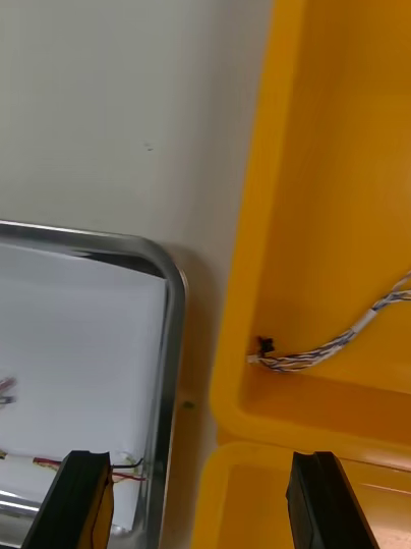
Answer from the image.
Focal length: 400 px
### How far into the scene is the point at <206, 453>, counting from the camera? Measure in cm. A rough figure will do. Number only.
31

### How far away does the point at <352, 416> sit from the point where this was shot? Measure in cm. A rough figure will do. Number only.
25

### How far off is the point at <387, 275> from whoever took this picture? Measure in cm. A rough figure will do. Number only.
27

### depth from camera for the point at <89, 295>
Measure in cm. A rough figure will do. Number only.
30

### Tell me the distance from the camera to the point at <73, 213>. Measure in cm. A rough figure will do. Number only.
29

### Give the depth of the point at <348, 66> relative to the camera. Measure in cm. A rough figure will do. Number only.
26

